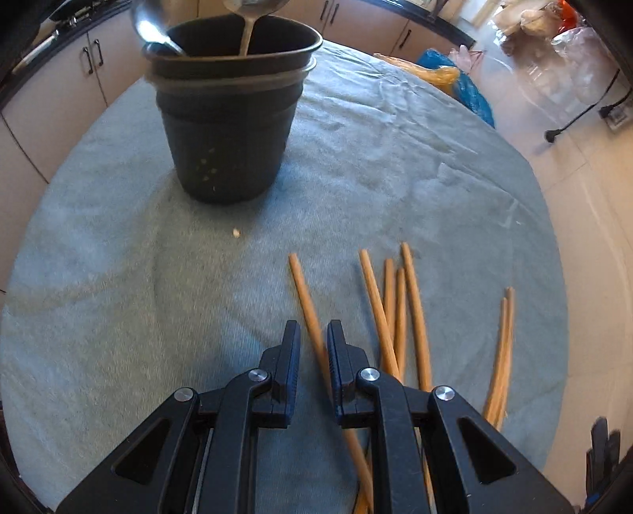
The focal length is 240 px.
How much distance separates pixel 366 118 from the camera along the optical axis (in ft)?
0.685

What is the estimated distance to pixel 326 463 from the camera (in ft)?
0.356

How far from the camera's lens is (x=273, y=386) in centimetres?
7.6

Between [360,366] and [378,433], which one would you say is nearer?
[378,433]

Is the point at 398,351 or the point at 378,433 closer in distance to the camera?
the point at 378,433

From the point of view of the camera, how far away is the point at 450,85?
506mm

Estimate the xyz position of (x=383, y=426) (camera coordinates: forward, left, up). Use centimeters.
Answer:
(5.4, -1.9, -4.4)

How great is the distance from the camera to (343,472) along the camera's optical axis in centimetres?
10.8

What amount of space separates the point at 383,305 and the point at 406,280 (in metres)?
0.026

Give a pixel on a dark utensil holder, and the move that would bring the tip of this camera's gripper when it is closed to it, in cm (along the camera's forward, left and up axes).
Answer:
(229, 118), offset (-5.0, 3.4, 9.4)

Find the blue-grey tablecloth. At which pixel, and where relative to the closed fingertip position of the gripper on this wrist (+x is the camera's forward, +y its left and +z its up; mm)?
(118,276), offset (-20, 117, 27)

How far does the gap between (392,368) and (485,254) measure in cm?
15.5

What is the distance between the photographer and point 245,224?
143mm

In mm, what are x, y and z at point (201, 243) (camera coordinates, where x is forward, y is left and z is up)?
(132, 66, 12)

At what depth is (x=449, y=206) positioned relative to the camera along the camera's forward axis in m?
0.198

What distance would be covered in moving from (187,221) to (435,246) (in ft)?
0.593

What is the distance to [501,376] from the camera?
155mm

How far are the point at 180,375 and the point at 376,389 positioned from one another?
100mm

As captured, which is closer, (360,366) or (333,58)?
(360,366)
